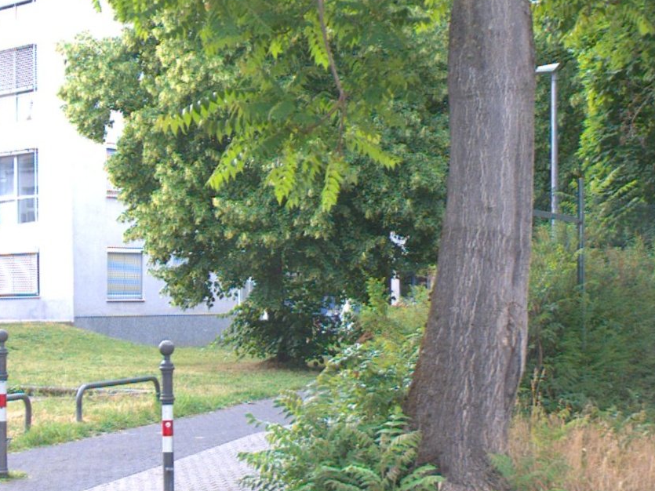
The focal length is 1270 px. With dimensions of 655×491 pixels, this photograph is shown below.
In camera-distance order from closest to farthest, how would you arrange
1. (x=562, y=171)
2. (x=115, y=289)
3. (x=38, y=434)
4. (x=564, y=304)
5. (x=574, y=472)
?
1. (x=574, y=472)
2. (x=564, y=304)
3. (x=38, y=434)
4. (x=562, y=171)
5. (x=115, y=289)

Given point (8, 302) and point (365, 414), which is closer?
point (365, 414)

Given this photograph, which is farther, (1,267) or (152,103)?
(1,267)

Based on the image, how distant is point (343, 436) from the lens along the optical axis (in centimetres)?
721

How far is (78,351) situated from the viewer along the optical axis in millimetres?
31119

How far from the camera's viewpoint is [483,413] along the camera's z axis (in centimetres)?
678

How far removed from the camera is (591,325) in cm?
969

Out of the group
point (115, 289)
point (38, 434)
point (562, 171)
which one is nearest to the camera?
point (38, 434)

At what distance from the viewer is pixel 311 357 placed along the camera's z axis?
964 inches

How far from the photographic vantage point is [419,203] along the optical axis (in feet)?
75.0

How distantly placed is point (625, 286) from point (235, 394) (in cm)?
757

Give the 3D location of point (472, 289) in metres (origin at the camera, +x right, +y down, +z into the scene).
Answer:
(0.78, 0.22, 6.87)

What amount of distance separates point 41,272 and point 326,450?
108 feet

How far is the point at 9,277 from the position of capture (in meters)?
39.6

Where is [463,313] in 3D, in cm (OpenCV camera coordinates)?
(73, 35, 686)

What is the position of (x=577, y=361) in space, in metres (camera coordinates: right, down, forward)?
(1.87, 0.83, 9.57)

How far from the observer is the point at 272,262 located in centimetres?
2246

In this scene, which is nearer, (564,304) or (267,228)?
(564,304)

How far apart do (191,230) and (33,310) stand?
1807 cm

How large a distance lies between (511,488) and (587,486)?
19.6 inches

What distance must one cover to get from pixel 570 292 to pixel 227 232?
41.5ft

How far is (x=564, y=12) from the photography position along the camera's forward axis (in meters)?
9.34

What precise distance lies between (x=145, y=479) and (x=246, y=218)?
491 inches
